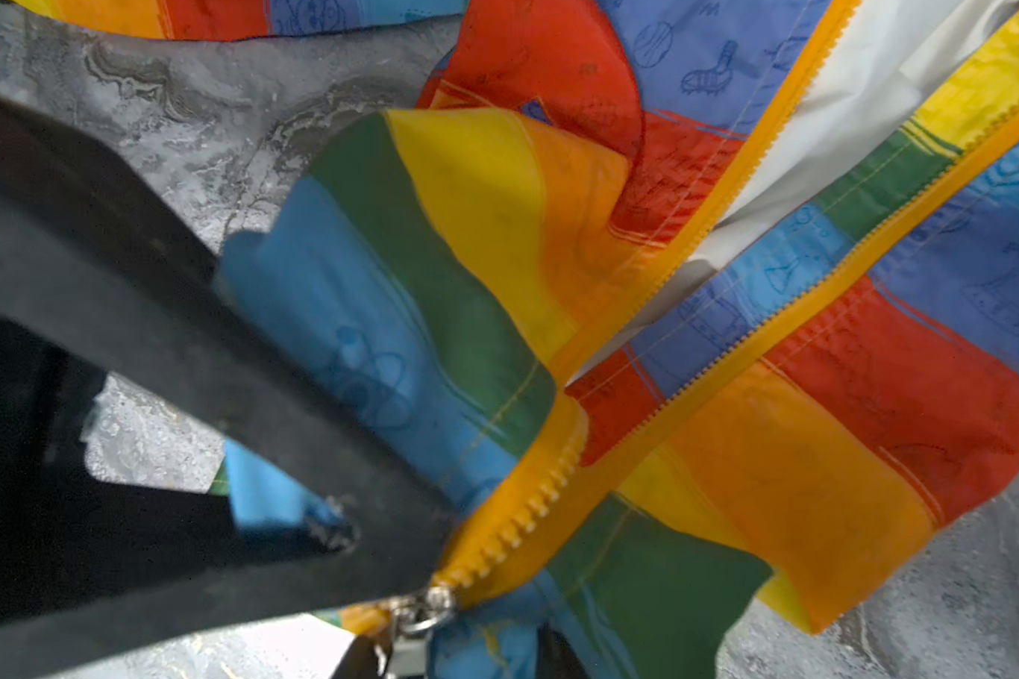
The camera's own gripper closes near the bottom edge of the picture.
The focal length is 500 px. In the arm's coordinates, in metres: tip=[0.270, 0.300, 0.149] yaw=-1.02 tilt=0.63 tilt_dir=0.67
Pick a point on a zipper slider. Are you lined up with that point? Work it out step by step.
Zipper slider: at (421, 611)
Where the gripper would land if it went straight down: (452, 662)
Offset right in the picture: about -0.005 m
Offset up in the picture: about 0.011 m
Picture right, in the arm's axes = (cos(yaw), sin(yaw)) = (cos(-1.02), sin(-1.02)) = (0.523, -0.852)
Picture up, in the arm's axes = (-sin(yaw), cos(yaw)) = (0.852, 0.523)
Move = offset right * picture right + offset up * picture up = -0.005 * (0.523, -0.852) + 0.011 * (0.852, 0.523) = (0.007, 0.010) m
New position = tip + move = (0.270, 0.300) + (0.007, 0.010) = (0.277, 0.310) m
Distance to move = sqrt(0.007^2 + 0.010^2) = 0.012 m
Lined up (within 0.02 m)? 0.012 < 0.02, so yes
